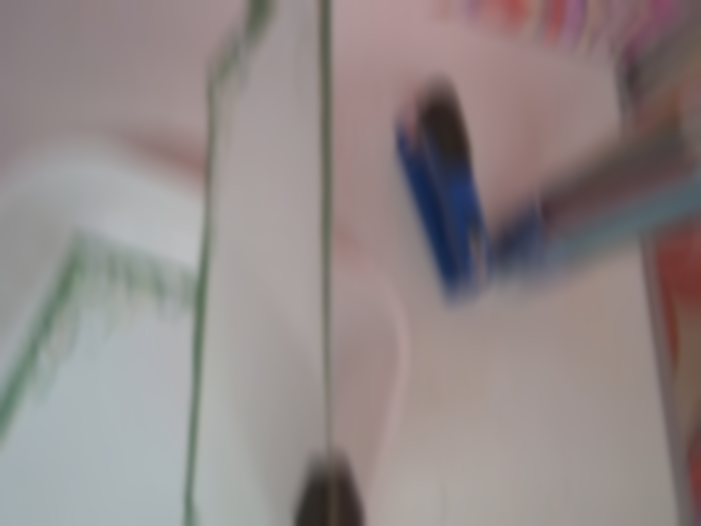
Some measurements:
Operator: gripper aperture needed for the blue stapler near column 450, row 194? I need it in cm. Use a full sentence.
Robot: The blue stapler near column 450, row 194 has a width of 5.3 cm.
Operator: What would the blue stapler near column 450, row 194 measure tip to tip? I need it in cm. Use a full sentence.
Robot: At full length, the blue stapler near column 450, row 194 measures close to 15.3 cm.
